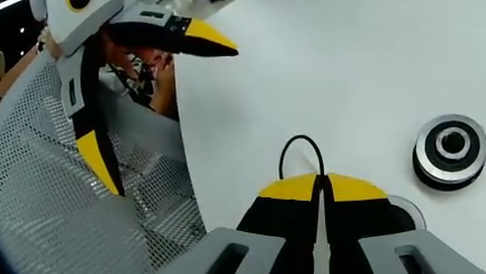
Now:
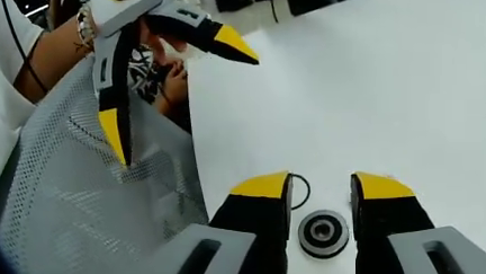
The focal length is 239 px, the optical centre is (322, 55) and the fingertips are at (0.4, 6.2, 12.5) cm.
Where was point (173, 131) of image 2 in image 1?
[161, 126]
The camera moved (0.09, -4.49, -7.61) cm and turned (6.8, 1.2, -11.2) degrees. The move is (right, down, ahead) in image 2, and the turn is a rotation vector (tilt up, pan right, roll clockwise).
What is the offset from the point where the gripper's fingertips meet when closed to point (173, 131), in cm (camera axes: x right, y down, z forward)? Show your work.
In image 1: (161, 126)
Lens distortion: too large to triangulate
Estimated depth ≈ 27.9 cm
Right of the camera ≈ -21.1 cm
Down from the camera ≈ 10.7 cm
From the fingertips = (right, down, depth) - fingertips = (-21.1, 10.7, 27.9) - (0.4, 6.2, 12.5) = (-21.5, 4.5, 15.4) cm
Between the fingers? no
